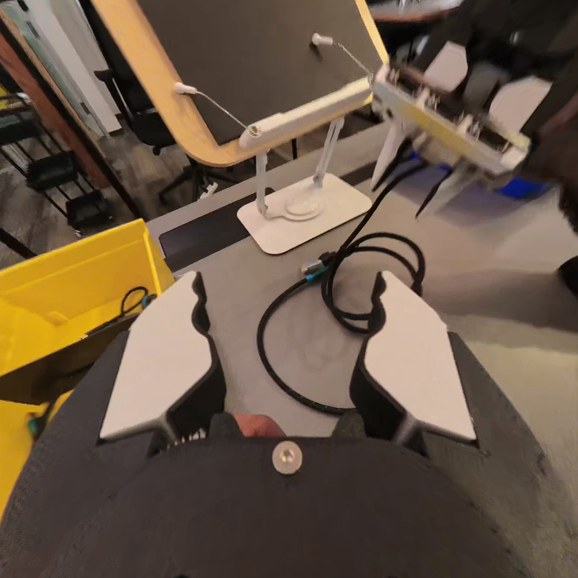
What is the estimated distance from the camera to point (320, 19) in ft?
1.062

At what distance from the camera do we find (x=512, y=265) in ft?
1.098

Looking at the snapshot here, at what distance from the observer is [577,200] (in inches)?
8.72

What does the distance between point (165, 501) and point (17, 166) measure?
85.68 inches

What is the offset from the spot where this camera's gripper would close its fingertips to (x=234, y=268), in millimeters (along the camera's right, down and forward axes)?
(-91, -22, 257)

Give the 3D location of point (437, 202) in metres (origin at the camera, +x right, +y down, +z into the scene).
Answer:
(0.111, -0.065, 0.182)

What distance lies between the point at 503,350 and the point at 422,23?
2.590 metres

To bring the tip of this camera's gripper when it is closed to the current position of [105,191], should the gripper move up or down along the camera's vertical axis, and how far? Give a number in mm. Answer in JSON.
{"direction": "up", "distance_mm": 871}

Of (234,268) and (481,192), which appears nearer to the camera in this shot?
(234,268)

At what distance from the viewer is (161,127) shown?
4.682 ft

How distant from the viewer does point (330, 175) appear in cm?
52.4

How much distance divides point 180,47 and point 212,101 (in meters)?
0.075

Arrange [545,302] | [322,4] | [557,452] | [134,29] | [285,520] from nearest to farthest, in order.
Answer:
[285,520] < [557,452] < [134,29] < [545,302] < [322,4]

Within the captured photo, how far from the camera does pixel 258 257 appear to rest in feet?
1.340

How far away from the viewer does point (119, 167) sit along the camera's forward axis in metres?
2.447

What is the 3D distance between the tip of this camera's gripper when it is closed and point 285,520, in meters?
0.113

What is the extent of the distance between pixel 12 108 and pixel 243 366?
2.134m

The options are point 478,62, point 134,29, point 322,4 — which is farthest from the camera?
point 322,4

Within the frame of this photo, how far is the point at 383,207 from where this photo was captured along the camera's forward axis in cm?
44.3

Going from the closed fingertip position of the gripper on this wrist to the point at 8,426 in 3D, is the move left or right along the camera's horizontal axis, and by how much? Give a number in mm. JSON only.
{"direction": "left", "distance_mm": 289}

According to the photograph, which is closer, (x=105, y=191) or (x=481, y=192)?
(x=481, y=192)

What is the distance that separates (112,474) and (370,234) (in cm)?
38.1

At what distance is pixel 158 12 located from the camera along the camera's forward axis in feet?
0.850

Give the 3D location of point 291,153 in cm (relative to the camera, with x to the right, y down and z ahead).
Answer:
(2.1, -123.4, 220.2)

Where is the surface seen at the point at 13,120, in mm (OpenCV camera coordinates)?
(-1487, -909, 1311)

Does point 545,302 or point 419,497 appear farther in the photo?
point 545,302

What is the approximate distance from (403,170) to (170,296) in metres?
0.561
